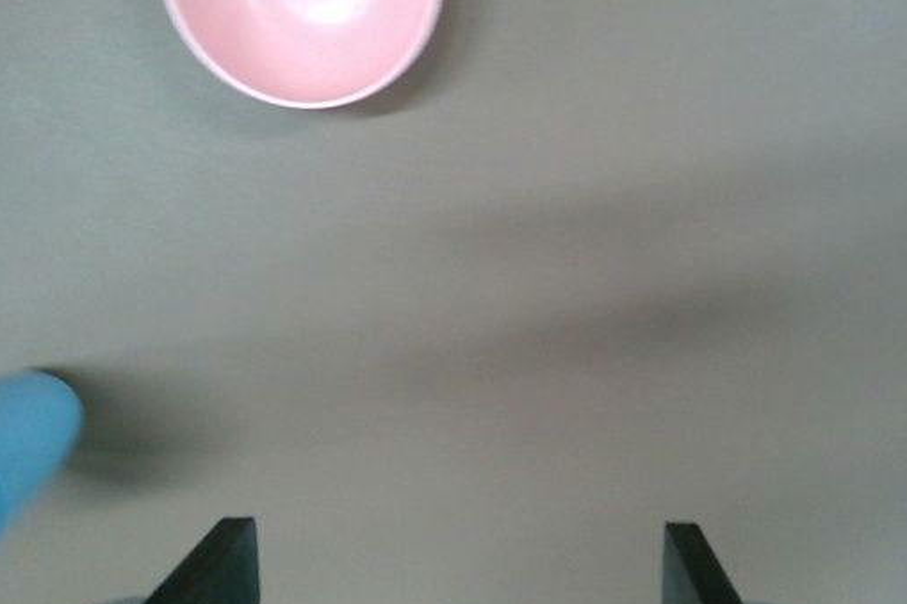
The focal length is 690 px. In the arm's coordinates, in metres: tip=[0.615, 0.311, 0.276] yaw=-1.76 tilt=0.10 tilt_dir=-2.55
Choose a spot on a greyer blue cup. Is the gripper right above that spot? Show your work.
Greyer blue cup: pixel (6, 428)
Where the gripper would land: (458, 298)
Gap right in the picture ≈ -0.235 m
Gap up in the picture ≈ -0.045 m
Picture right, in the arm's axes = (cos(yaw), sin(yaw)) = (cos(-1.76), sin(-1.76)) = (-0.188, -0.982)
Picture up, in the arm's axes = (-sin(yaw), cos(yaw)) = (0.982, -0.188)
Move = gap right × picture right + gap up × picture up = -0.235 × (-0.188, -0.982) + (-0.045) × (0.982, -0.188) = (0.000, 0.239) m
New position = tip + move = (0.615, 0.311) + (0.000, 0.239) = (0.615, 0.550) m
Distance to move = √(0.000² + 0.239²) = 0.239 m
Lined up (within 0.02 m)? 0.239 ≥ 0.02, so no
